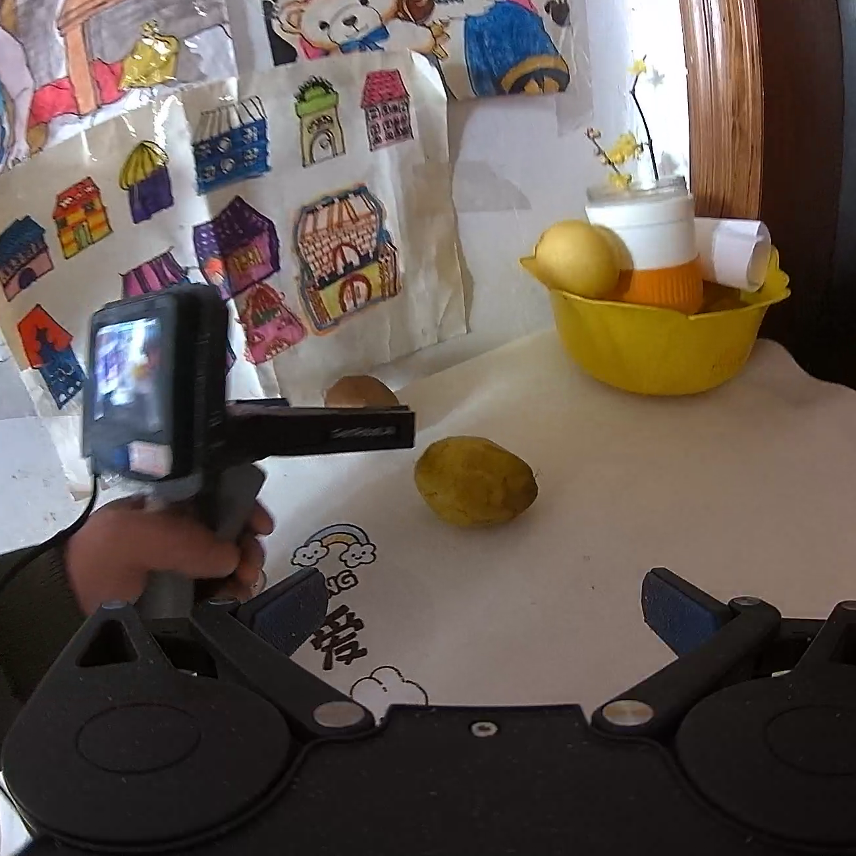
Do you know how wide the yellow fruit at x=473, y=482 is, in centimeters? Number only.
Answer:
7.0
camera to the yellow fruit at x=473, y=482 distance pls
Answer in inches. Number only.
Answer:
10.9
